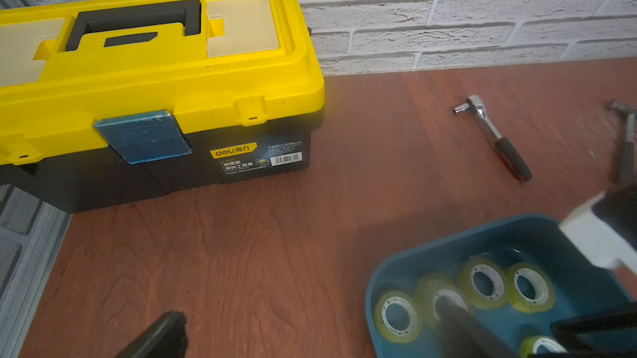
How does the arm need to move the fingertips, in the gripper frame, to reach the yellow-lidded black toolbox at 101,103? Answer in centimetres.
left by 18.8, up by 2.4, forward by 17.3
